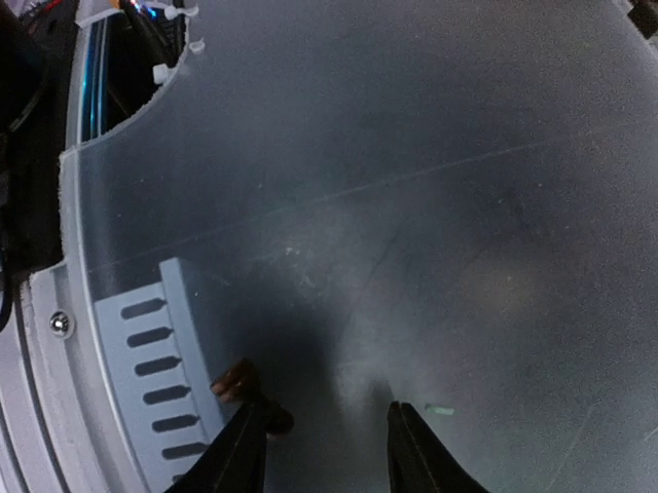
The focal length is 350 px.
The z-distance from the camera to the spot at (309, 175) is five inches.
The Euclidean distance from the spot at (415, 435) to the spot at (43, 408) measures six inches.
The distance separating the spot at (548, 295) and the spot at (222, 375) is roughly five inches.
In camera coordinates, the spot at (43, 408) has a depth of four inches.
Between the spot at (548, 295) and the spot at (507, 25), the one that comes first in depth is the spot at (548, 295).
The distance from the spot at (309, 175) to the spot at (561, 247) is four inches.
In the depth comparison of the spot at (415, 435) and the spot at (561, 247), the closer one is the spot at (415, 435).
From where the picture was taken, the spot at (222, 375) is about four inches away.
